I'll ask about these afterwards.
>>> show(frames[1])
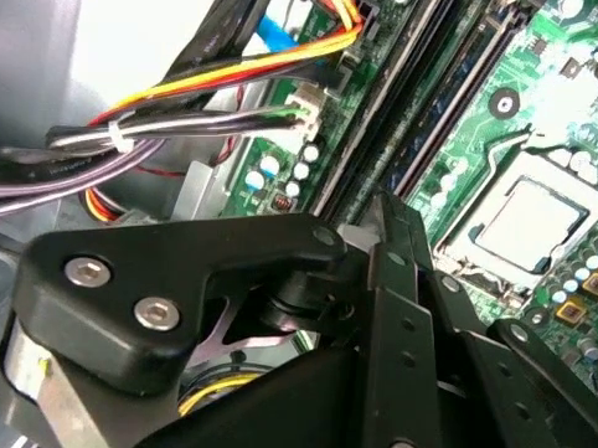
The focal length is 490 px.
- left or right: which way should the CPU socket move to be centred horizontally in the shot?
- left
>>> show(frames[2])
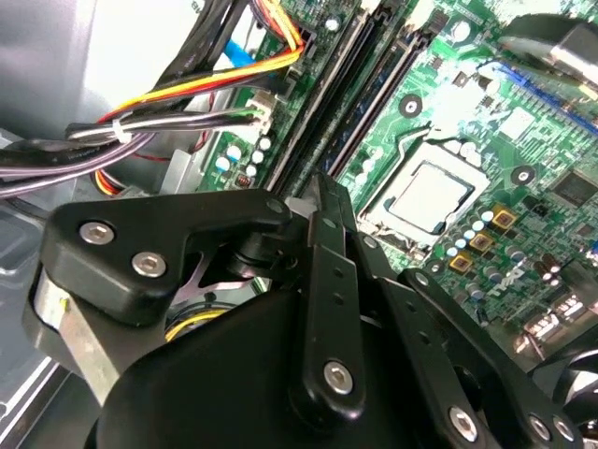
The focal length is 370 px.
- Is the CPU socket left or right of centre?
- right
